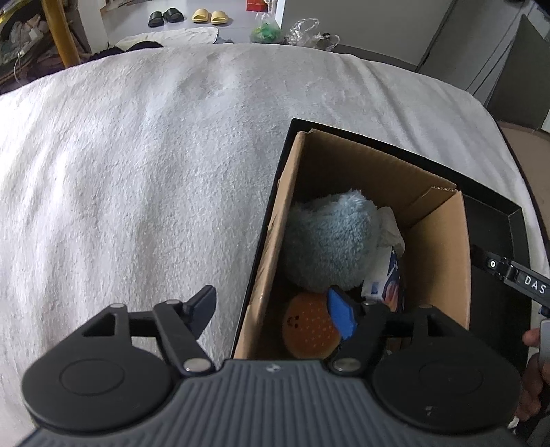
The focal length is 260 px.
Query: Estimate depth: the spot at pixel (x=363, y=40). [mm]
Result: 1072
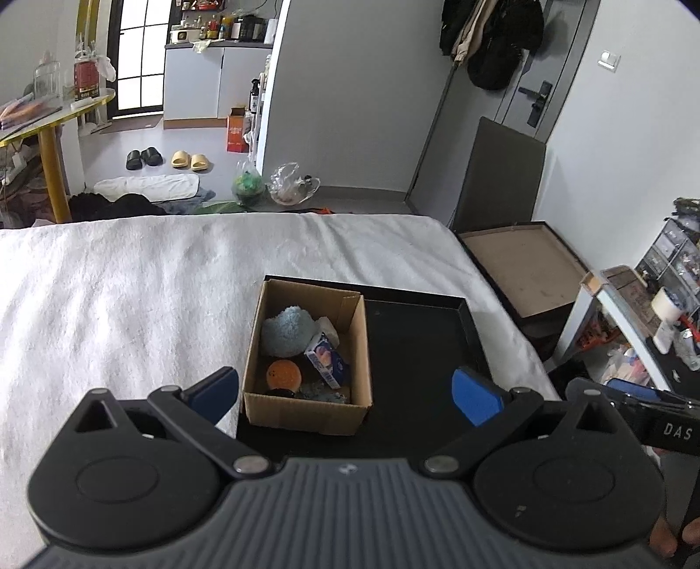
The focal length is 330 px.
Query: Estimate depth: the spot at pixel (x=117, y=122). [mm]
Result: 2164
